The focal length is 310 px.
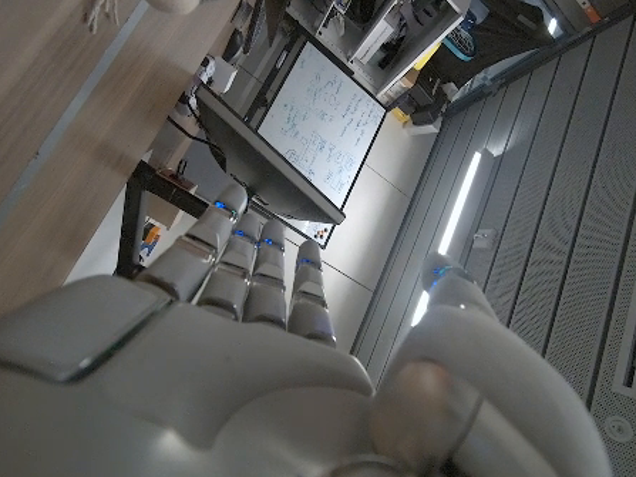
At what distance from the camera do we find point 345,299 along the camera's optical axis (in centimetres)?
252.3

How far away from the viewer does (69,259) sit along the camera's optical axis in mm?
475

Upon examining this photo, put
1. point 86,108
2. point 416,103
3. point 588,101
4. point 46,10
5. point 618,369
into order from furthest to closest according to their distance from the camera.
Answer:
point 416,103
point 588,101
point 618,369
point 86,108
point 46,10

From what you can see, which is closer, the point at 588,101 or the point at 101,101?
the point at 101,101

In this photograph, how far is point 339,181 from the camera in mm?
2368

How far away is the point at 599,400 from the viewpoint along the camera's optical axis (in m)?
1.076

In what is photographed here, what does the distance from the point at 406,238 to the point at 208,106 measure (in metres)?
2.242

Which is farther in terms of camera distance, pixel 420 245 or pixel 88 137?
pixel 420 245

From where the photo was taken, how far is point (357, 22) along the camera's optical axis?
2.428 metres

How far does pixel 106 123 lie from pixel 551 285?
1.733m

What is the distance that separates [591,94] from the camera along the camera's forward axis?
1797 millimetres

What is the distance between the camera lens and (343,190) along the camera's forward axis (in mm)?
2378

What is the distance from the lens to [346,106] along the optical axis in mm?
2426

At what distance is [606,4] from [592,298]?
177.8 centimetres

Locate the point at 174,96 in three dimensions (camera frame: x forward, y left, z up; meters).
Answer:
(0.545, 0.239, 0.220)

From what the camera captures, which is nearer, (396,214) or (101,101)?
(101,101)

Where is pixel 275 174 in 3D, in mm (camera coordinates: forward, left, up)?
(687, 91, 127)

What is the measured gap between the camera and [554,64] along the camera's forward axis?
2.196 metres

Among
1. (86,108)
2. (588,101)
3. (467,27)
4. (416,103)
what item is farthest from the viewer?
(416,103)

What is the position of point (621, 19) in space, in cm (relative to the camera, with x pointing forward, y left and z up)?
(187.0, -184.3, 122.9)

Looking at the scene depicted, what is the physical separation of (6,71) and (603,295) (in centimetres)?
173.1

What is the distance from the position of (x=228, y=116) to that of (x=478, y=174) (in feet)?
6.679

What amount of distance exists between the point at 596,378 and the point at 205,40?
1.560 meters
